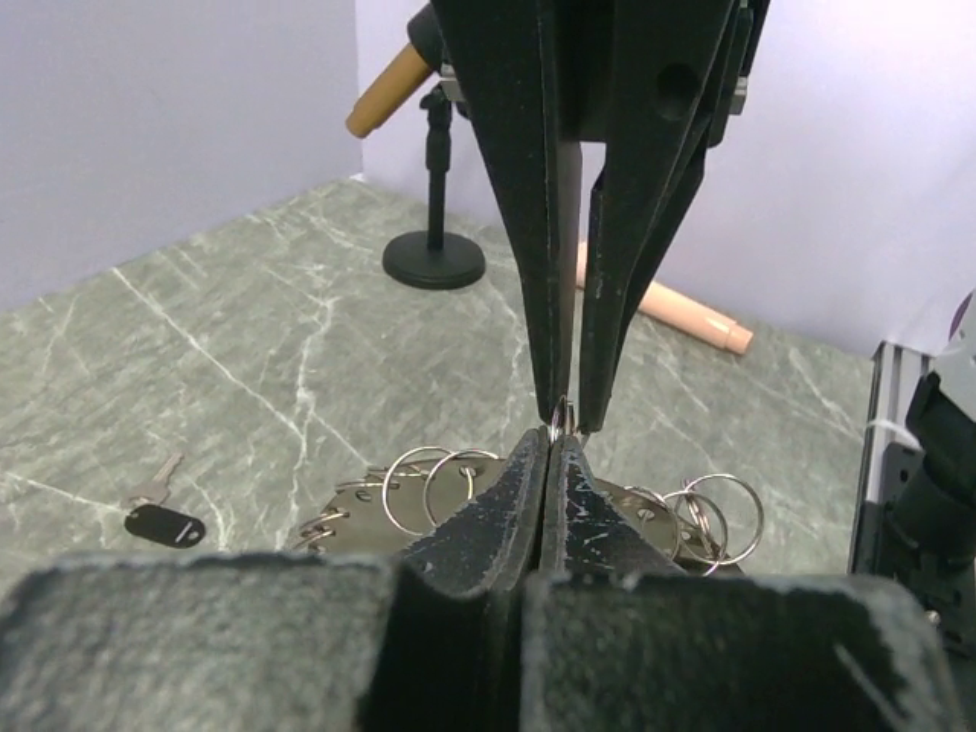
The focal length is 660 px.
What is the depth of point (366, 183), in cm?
86.4
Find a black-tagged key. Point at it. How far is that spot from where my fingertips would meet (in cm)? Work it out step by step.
Where the fingertips would meet: at (553, 447), depth ≈ 14.9 cm
Black-tagged key: at (157, 525), depth ≈ 40.8 cm
Ahead = object depth - fingertip depth = 40.8 - 14.9 = 25.9 cm
Right of the fingertips ≈ -25.9 cm
Down from the fingertips ≈ 8.0 cm
Straight-line distance = √(ahead² + right² + down²) = √(25.9² + (-25.9)² + 8.0²) = 37.5 cm
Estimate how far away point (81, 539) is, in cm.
39.7
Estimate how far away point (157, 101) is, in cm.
61.3
